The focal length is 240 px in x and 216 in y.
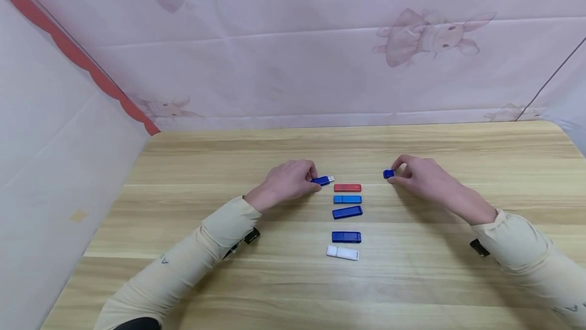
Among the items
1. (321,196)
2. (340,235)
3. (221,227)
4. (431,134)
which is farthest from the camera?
(431,134)

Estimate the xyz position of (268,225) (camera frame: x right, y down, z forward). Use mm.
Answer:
(-47, 129, 465)

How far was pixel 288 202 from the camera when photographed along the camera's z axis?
0.49 metres

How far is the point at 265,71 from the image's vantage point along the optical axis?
509mm

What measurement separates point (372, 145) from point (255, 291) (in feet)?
1.34

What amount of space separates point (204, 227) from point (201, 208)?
0.550 ft

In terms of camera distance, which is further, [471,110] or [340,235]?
[471,110]

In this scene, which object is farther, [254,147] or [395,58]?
[254,147]

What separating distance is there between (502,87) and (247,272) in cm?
64.8

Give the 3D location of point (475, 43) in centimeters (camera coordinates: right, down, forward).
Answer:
(33.0, -24.3, 41.4)

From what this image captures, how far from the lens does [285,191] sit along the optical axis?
38.8cm

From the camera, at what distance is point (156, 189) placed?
1.819 ft

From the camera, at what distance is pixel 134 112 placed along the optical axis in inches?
24.04

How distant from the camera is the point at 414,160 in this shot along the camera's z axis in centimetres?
41.0

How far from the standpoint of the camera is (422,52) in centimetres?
43.8

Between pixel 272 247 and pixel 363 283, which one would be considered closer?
pixel 363 283

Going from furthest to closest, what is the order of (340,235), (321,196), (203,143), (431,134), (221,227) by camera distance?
(203,143), (431,134), (321,196), (340,235), (221,227)

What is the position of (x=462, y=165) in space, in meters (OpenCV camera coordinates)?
(0.361, 0.002, 0.490)

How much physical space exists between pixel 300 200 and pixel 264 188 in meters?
0.12

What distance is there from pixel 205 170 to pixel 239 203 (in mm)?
251

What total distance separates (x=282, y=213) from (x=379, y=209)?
0.19 m

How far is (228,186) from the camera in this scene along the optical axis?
542mm

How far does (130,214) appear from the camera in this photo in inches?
20.87
